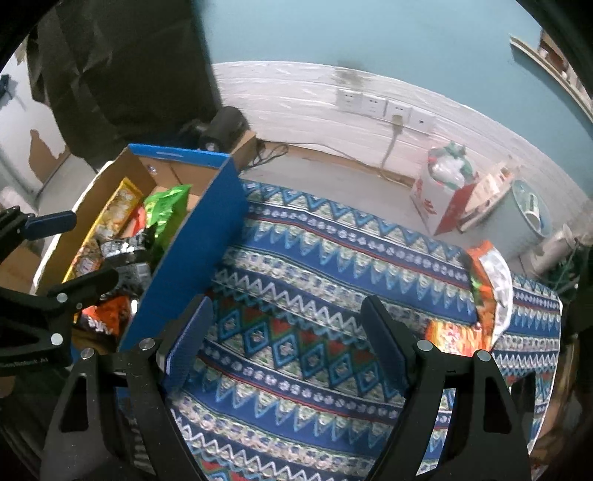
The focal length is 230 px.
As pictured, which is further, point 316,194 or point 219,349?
point 316,194

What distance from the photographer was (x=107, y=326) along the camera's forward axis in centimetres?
21.3

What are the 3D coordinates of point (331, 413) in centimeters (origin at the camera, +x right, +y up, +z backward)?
(5.1, -20.3, -20.5)

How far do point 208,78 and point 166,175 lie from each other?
2.148ft

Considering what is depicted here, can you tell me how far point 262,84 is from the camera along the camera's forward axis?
0.717 m

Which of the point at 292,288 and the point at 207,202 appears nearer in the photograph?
the point at 207,202

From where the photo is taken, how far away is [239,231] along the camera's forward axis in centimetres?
32.9

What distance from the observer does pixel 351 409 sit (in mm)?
207

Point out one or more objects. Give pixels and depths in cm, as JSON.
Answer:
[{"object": "patterned cloth", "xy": [333, 259], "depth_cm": 29.4}]

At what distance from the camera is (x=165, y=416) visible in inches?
1.62

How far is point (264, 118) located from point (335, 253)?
2.588ft

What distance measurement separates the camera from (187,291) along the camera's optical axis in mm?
244

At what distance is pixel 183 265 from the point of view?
223 mm

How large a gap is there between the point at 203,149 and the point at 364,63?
2.164 ft

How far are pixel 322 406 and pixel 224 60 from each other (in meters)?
1.033

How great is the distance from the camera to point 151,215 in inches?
10.08

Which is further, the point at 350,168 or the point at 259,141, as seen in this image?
the point at 259,141

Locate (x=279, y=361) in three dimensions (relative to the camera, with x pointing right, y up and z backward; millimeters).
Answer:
(-9, -138, -234)
